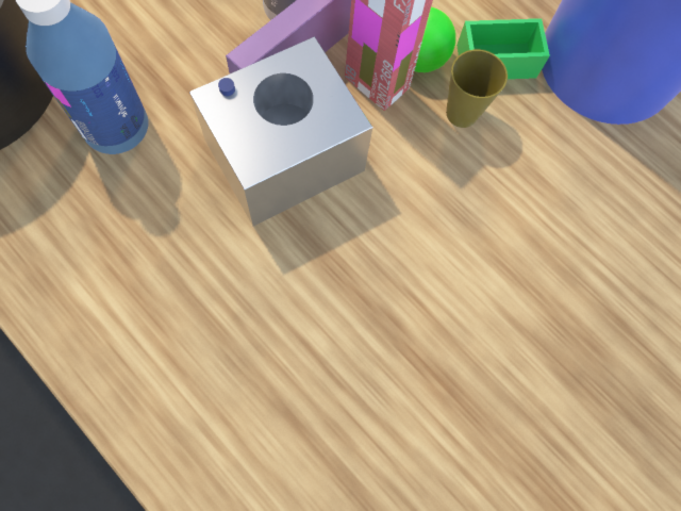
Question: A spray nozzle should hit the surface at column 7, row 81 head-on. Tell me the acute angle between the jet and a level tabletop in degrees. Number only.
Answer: 4

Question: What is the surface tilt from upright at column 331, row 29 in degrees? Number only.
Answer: 0

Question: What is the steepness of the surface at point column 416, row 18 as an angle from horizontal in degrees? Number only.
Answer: 90

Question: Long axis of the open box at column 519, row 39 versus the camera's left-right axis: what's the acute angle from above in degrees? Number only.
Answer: 4

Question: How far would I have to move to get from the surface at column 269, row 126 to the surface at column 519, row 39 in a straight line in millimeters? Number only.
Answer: 275

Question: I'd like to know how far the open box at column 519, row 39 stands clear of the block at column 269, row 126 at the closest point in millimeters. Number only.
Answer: 128

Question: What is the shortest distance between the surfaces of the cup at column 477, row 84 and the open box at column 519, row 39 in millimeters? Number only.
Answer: 15

